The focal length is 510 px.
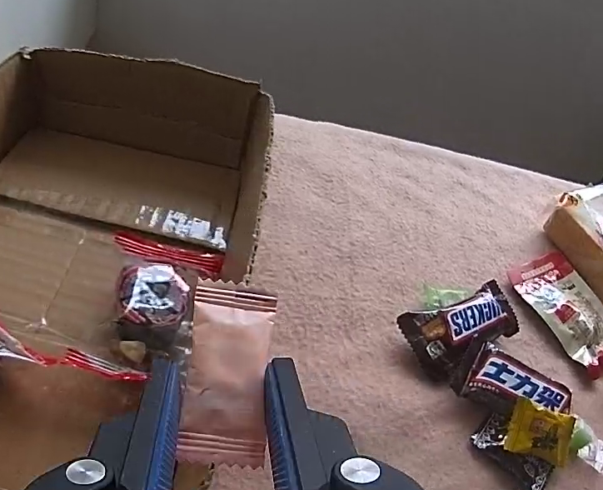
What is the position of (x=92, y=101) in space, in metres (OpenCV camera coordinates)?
(-0.137, -0.097, 0.311)

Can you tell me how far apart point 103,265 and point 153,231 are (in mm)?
37

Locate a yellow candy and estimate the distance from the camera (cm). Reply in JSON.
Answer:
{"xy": [540, 430], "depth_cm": 22.9}

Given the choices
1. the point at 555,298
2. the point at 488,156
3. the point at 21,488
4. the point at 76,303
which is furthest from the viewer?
the point at 488,156

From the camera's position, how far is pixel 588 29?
0.81 meters

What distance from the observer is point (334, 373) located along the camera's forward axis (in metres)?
0.25

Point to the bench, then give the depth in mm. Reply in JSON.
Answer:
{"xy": [399, 205], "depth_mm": 367}

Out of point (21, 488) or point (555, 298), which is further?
point (555, 298)

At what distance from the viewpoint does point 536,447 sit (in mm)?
228

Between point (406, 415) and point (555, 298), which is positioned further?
point (555, 298)

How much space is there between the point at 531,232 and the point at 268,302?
0.33 metres

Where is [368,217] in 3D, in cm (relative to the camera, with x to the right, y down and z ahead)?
(4.6, -1.9, 34.6)

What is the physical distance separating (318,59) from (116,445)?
822 millimetres

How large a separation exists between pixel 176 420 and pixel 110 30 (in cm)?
80.2

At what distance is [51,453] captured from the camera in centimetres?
17.4

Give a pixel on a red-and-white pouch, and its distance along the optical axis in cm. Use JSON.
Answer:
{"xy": [570, 309], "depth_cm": 32.0}

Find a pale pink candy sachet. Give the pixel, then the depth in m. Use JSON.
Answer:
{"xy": [230, 376], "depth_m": 0.121}

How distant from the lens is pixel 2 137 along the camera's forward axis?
27.6cm

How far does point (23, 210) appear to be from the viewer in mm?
261

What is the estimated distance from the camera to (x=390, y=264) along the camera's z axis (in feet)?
1.05

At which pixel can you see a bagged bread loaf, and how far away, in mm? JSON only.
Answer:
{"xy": [590, 230], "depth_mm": 366}

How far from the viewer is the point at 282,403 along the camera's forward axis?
0.10 m
